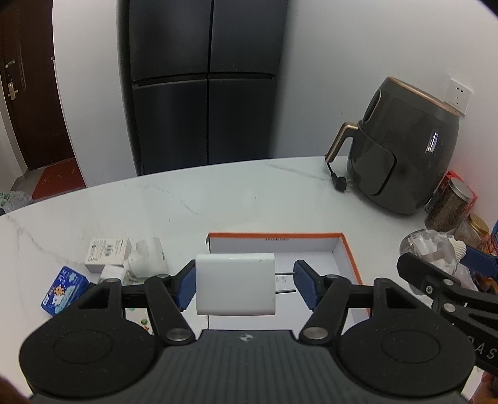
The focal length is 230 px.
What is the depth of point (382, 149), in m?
0.415
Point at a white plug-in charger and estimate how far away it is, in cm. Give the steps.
Location: (235, 287)
Endpoints: (236, 253), (236, 316)
Span in pixels = 316 − 253 = 63 px
Actual span ≈ 3.7 cm
Distance = focal length × actual span ÷ span in pixels = 230 × 3.7 ÷ 63 = 13.5 cm
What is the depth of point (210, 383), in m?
0.041
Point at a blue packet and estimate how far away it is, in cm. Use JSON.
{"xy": [64, 292], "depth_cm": 25.4}
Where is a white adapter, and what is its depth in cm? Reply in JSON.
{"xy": [146, 258], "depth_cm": 30.5}
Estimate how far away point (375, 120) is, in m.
0.424
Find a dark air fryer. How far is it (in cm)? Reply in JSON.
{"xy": [401, 155], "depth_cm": 39.0}
